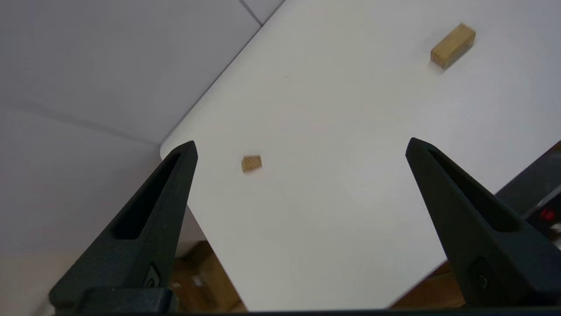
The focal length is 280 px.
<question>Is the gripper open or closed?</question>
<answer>The gripper is open, with a wide gap between its two dark fingers.</answer>
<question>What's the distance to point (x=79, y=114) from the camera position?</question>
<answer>564 mm</answer>
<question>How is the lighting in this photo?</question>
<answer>The lighting is soft and a bit dim, but the tabletop is still clearly visible.</answer>
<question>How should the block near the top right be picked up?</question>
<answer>Line the fingers up with its two long sides and close them gently across its narrow width.</answer>
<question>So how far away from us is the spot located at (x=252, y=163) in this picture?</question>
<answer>599 mm</answer>
